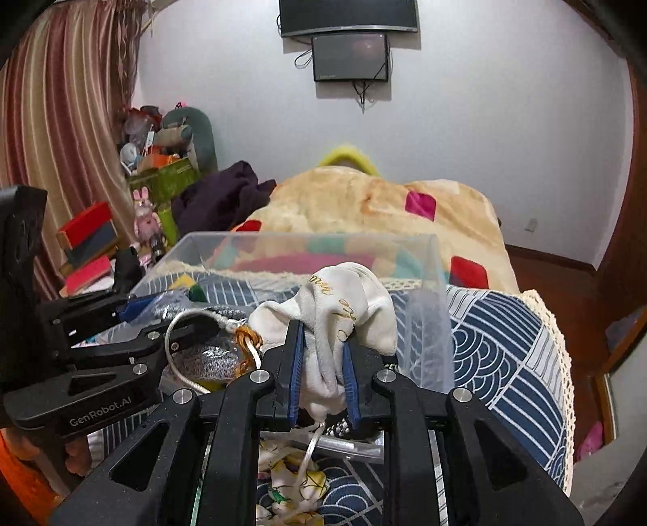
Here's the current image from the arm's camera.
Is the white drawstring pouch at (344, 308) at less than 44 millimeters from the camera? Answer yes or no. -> no
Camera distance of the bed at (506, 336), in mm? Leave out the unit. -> 160
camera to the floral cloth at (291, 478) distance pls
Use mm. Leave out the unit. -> 106
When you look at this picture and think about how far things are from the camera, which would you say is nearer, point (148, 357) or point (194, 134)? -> point (148, 357)
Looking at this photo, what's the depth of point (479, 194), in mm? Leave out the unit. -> 623
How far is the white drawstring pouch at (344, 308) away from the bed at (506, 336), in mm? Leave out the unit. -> 161
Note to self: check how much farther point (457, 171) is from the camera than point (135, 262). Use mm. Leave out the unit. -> 562
